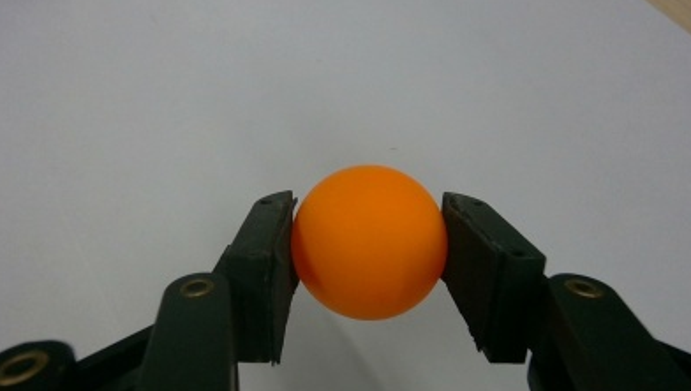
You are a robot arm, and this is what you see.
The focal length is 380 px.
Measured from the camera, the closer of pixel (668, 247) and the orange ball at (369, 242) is the orange ball at (369, 242).
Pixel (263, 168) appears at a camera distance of 0.176 meters.
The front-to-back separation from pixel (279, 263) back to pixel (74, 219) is 0.084 meters.
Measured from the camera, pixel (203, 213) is 0.163 meters away.
